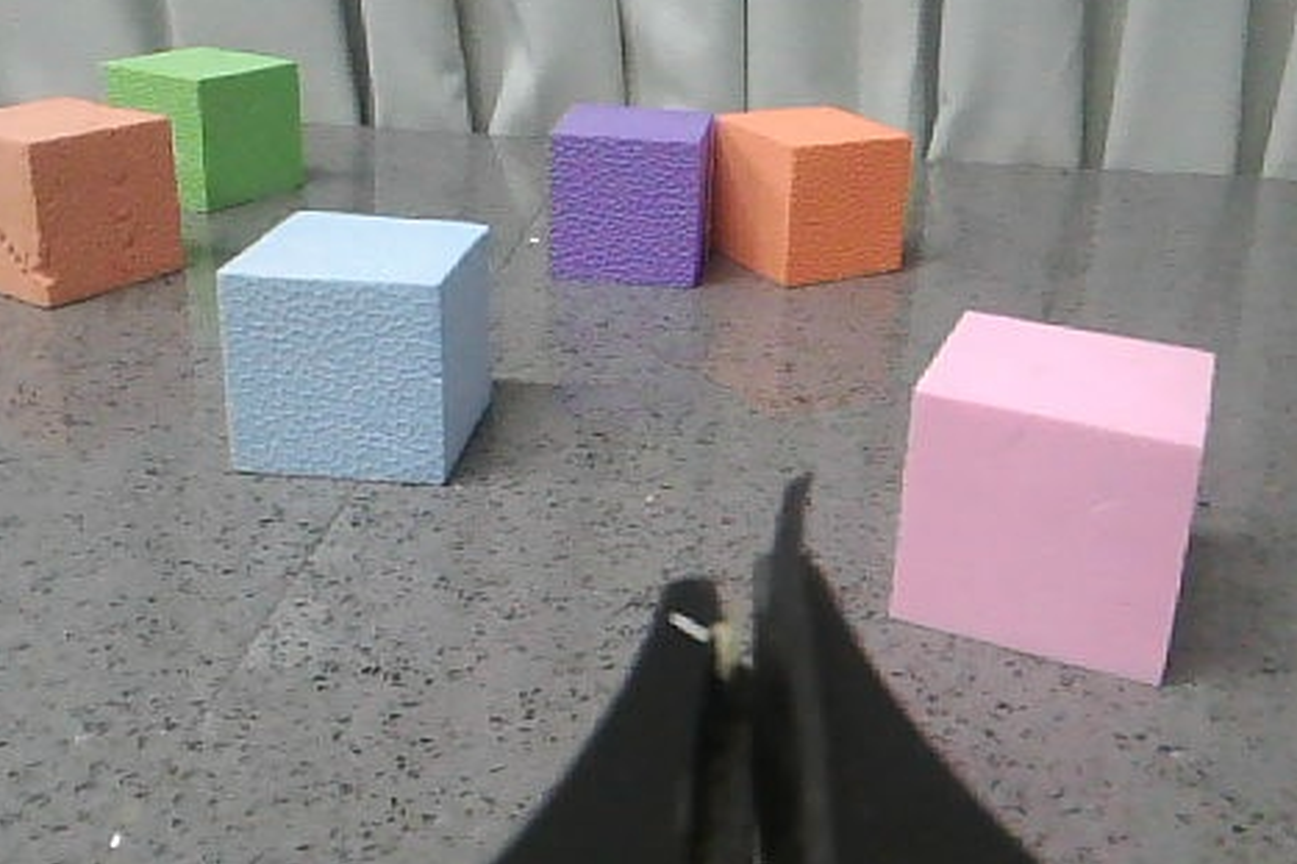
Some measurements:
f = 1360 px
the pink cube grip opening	6.3 centimetres
